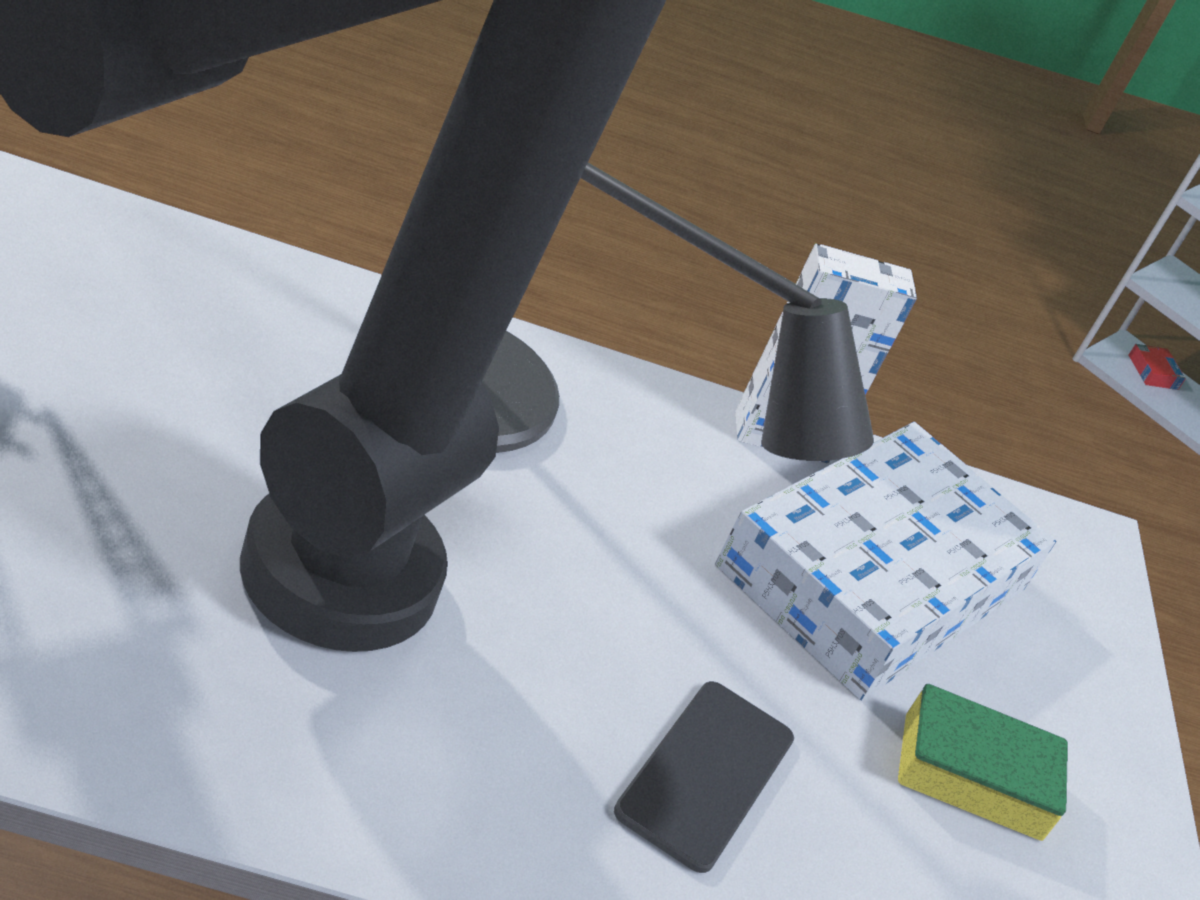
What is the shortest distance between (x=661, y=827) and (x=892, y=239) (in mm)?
2399

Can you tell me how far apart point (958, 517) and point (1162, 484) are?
71.19 inches

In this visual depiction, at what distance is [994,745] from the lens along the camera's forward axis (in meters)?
1.225

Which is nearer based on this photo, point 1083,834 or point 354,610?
point 354,610

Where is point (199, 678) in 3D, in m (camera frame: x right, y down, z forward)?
(-0.248, 0.141, 1.101)

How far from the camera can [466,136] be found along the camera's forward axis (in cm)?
92.9

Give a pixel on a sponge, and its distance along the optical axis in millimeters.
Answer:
(984, 762), 1210 millimeters

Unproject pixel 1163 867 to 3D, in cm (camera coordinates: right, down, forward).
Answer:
(39.3, 29.1, 124.0)

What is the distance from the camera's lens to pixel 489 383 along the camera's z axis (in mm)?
1374

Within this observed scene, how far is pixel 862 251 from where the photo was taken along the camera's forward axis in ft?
10.841

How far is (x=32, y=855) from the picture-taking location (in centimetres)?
186.2

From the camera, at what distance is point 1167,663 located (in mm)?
2685

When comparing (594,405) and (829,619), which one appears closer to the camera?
(829,619)

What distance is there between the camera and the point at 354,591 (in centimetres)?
114.7

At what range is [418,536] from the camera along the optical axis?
1.202 m

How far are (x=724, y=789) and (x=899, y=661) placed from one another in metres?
0.188

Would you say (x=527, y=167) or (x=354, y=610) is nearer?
(x=527, y=167)

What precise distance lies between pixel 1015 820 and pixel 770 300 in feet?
6.366
